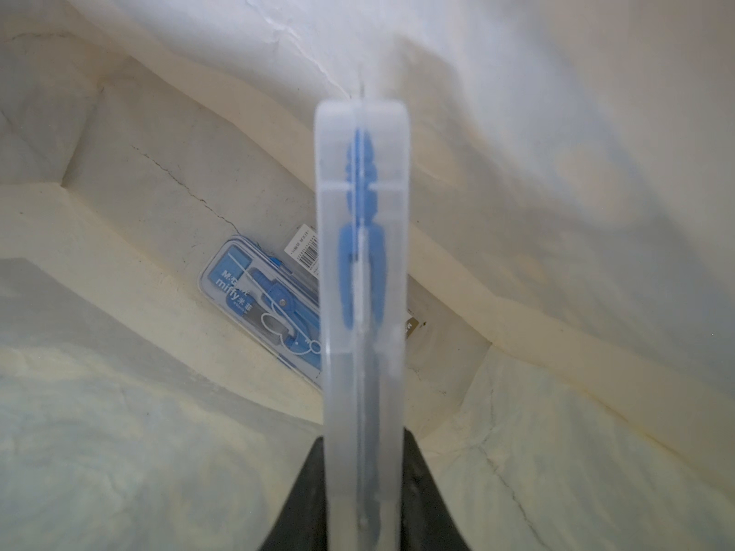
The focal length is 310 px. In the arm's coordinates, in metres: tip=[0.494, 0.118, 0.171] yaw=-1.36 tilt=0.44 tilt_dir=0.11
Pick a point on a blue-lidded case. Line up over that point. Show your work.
Blue-lidded case: at (257, 296)
Going straight down, the gripper lands at: (355, 338)
Gap right in the picture ≈ -0.072 m
Gap up in the picture ≈ 0.031 m
Picture right, in the arm's axes = (cos(yaw), sin(yaw)) = (cos(-1.36), sin(-1.36)) = (0.209, -0.978)
Picture up, in the arm's axes = (-sin(yaw), cos(yaw)) = (0.978, 0.209)
Move = gap right × picture right + gap up × picture up = -0.072 × (0.209, -0.978) + 0.031 × (0.978, 0.209) = (0.015, 0.077) m
Goal = tip + move = (0.494, 0.118) + (0.015, 0.077) = (0.509, 0.195) m
Distance to move = √(0.015² + 0.077²) = 0.078 m
Lined up before the move (within 0.02 m)? 0.078 ≥ 0.02, so no
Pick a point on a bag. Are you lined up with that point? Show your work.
Bag: at (65, 429)
Going straight down, the gripper lands at: (355, 338)
Gap right in the picture ≈ -0.092 m
Gap up in the picture ≈ 0.004 m
Picture right, in the arm's axes = (cos(yaw), sin(yaw)) = (cos(-1.36), sin(-1.36)) = (0.209, -0.978)
Picture up, in the arm's axes = (-sin(yaw), cos(yaw)) = (0.978, 0.209)
Move = gap right × picture right + gap up × picture up = -0.092 × (0.209, -0.978) + 0.004 × (0.978, 0.209) = (-0.015, 0.091) m
Goal = tip + move = (0.494, 0.118) + (-0.015, 0.091) = (0.479, 0.209) m
Distance to move = √((-0.015)² + 0.091²) = 0.092 m
Lined up (within 0.02 m)? 0.092 ≥ 0.02, so no
